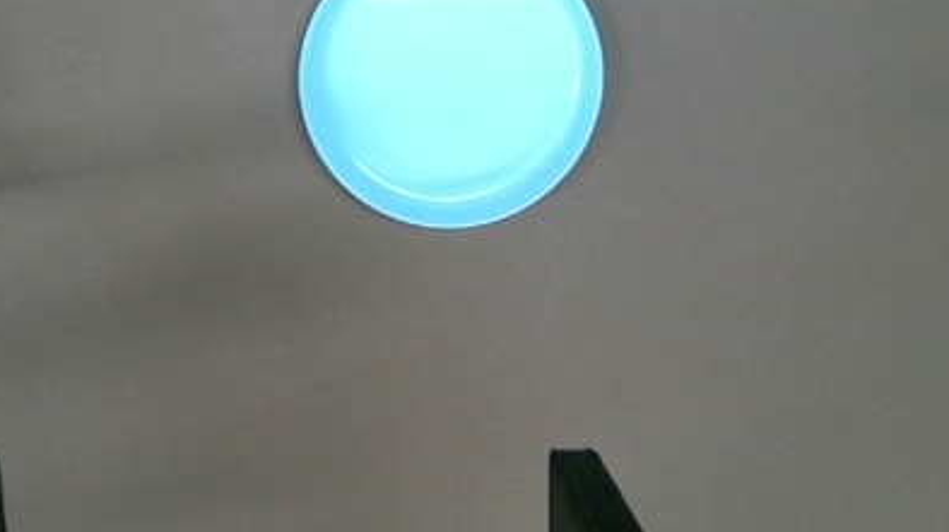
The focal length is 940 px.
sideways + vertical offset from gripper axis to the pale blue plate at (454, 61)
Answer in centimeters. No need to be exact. 9 right, 5 up
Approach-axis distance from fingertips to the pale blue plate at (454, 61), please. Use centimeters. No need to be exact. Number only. 43
